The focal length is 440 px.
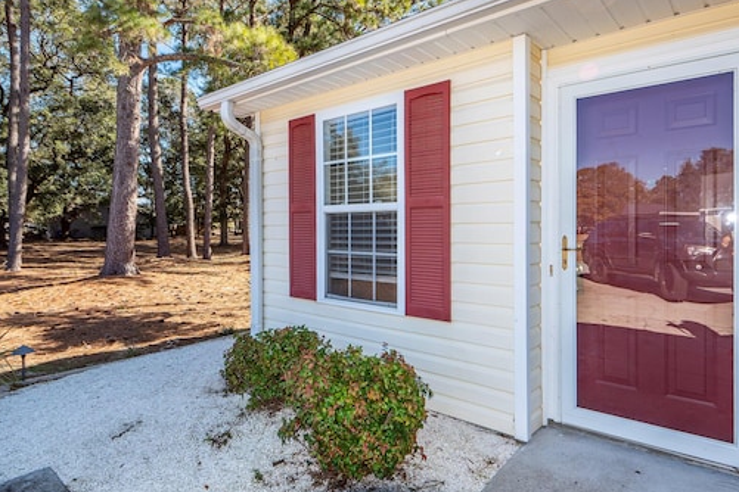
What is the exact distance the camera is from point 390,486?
215 centimetres

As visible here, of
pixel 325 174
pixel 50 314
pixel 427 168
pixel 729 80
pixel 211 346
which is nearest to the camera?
pixel 729 80

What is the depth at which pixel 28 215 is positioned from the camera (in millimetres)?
16073

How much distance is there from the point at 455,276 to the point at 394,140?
1.10 metres

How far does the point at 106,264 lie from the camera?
8.96m

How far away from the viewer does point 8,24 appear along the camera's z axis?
445 inches

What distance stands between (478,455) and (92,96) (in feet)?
59.3

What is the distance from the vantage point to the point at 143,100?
16.9 metres

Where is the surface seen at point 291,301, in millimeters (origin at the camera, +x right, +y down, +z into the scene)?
(-729, 525, 4166)

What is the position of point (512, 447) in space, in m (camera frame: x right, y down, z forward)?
(0.82, 1.16, 2.47)

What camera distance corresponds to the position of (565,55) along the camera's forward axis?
2.61m

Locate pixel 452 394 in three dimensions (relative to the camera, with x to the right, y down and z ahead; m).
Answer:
(0.56, 1.00, 2.91)

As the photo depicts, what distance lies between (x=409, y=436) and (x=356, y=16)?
30.0ft

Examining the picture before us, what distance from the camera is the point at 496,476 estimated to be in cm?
219

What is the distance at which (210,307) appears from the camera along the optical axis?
7546 millimetres

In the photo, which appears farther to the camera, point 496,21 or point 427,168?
point 427,168

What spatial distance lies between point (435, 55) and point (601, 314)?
192cm

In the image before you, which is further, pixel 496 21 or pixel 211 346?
pixel 211 346

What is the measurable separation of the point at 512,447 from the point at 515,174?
157 centimetres

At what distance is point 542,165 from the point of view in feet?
8.73

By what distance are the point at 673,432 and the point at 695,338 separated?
521mm

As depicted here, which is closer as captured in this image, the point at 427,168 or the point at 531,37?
the point at 531,37

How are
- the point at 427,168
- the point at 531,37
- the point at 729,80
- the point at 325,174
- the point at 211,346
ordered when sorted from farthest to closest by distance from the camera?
the point at 211,346
the point at 325,174
the point at 427,168
the point at 531,37
the point at 729,80
